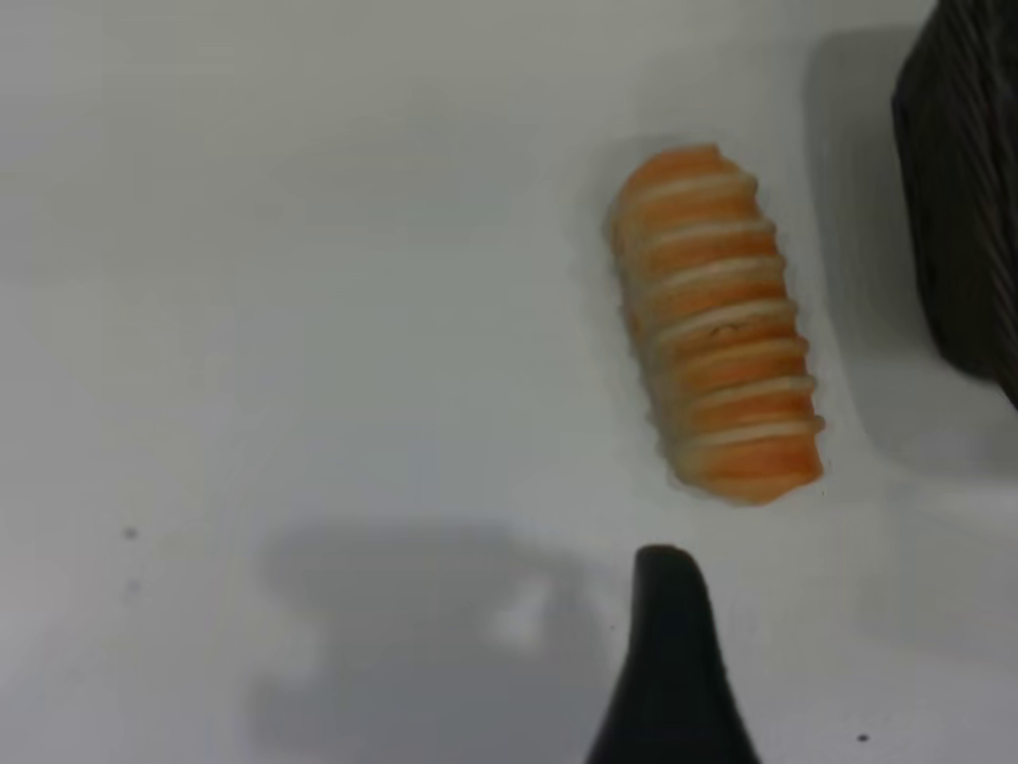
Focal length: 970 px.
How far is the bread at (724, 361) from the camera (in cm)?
35.0
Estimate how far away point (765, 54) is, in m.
0.416
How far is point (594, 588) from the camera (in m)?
0.353
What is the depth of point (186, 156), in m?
0.387
